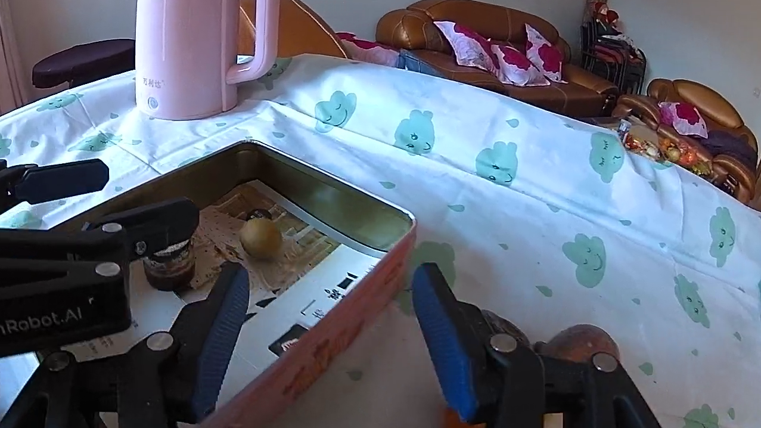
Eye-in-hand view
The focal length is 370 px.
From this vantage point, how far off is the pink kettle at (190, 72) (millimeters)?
390 mm, roughly.
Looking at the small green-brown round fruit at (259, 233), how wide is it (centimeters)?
About 3 cm across.
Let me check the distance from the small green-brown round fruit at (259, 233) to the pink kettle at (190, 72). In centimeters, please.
26 cm or so.
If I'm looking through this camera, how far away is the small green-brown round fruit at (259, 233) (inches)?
About 9 in from the camera.
